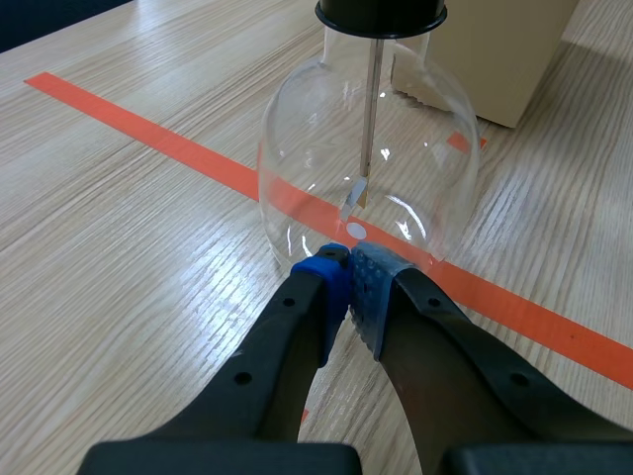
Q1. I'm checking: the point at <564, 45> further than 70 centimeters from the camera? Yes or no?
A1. No.

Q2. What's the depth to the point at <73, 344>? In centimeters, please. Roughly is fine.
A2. The depth is 17 centimeters.

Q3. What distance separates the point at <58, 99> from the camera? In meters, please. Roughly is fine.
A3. I'd estimate 0.30 meters.

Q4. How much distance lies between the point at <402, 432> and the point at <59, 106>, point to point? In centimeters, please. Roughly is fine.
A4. Approximately 32 centimeters.

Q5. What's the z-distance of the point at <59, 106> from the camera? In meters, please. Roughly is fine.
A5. The point at <59, 106> sits about 0.29 meters away.

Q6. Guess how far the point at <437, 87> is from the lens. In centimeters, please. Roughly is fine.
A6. The depth is 13 centimeters.

